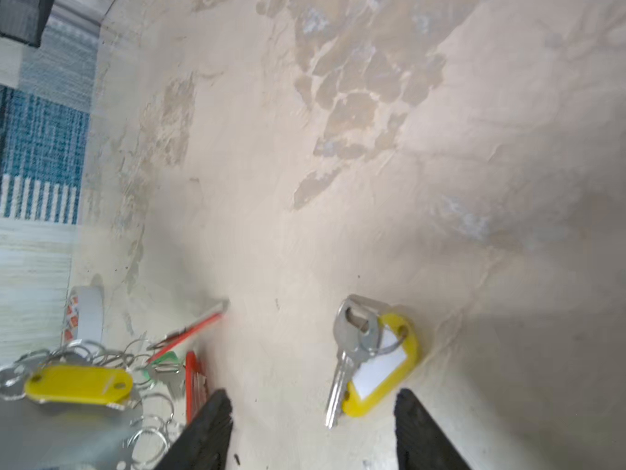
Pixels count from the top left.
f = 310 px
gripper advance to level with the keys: 3.1 centimeters
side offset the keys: 2.4 centimeters to the right
